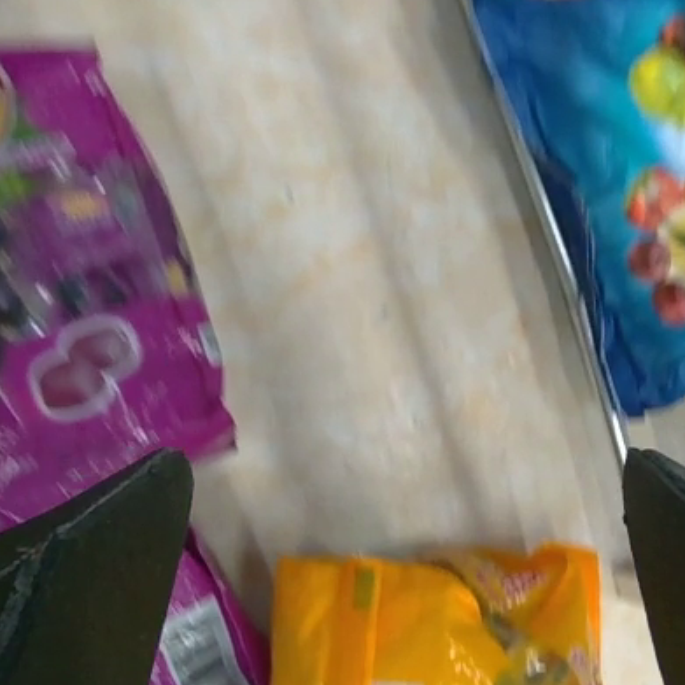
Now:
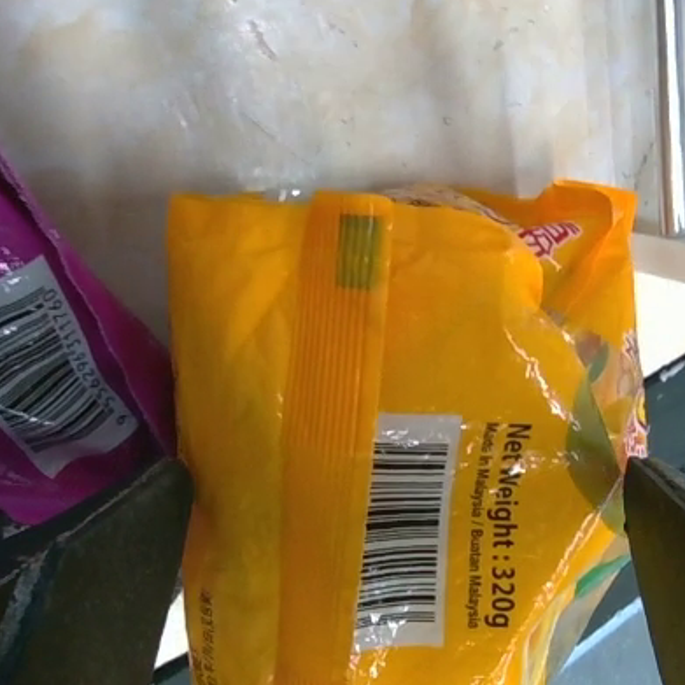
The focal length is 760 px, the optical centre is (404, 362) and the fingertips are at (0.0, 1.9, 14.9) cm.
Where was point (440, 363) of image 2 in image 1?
[409, 653]
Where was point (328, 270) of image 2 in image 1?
[349, 599]
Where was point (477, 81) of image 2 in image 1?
[490, 478]
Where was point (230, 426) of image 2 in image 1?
out of view
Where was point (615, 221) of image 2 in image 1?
[574, 569]
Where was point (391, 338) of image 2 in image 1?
[380, 638]
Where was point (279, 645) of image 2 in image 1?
out of view
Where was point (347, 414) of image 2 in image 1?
[355, 682]
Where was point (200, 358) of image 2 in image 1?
[283, 650]
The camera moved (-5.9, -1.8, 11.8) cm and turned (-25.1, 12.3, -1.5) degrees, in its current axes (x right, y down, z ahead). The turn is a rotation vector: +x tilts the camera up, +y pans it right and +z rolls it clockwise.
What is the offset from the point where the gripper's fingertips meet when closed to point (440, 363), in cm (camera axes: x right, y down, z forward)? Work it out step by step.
Same point in image 1: (409, 653)
Lens distortion: small
With the camera's turn undone = (409, 653) rotated by (25.1, -12.3, 1.5) degrees = (243, 306)
Parallax in x = 243 - 440 = -197 px
Pixels from centre = 243 - 404 = -161 px
Depth = (focal length * move right - pixels from centre * move ahead) / parallax = (760 * (-5.9) - (-161) * 11.8) / (-197) = (-4484 - (-1899.8)) / (-197) = -2584.2 / (-197) = 13.1 cm
Right of the camera = (x - centre x) * depth / focal length = (440 - 404) * 13.1 / 760 = 0.6 cm
Down from the camera = (y - centre y) * depth / focal length = (363 - 362) * 13.1 / 760 = 0.0 cm
Offset = (right, down, depth) - fingertips = (0.6, 0.0, 13.1) - (0.0, 1.9, 14.9) = (0.6, -1.9, -1.8) cm
Is that point where the fingertips would close? no
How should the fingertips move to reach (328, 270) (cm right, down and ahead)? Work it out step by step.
Same point in image 1: (349, 599)
Lens distortion: small
With the camera's turn undone = (349, 599) rotated by (25.1, -12.3, 1.5) degrees = (181, 256)
Parallax in x = 181 - 328 = -147 px
Pixels from centre = 181 - 404 = -223 px
Depth = (focal length * move right - pixels from centre * move ahead) / parallax = (760 * (-5.9) - (-223) * 11.8) / (-147) = (-4484 - (-2631.4)) / (-147) = -1852.6 / (-147) = 12.6 cm
Right of the camera = (x - centre x) * depth / focal length = (328 - 404) * 12.6 / 760 = -1.3 cm
Down from the camera = (y - centre y) * depth / focal length = (270 - 362) * 12.6 / 760 = -1.5 cm
Offset = (right, down, depth) - fingertips = (-1.3, -1.5, 12.6) - (0.0, 1.9, 14.9) = (-1.3, -3.4, -2.3) cm
Is that point where the fingertips would close? no
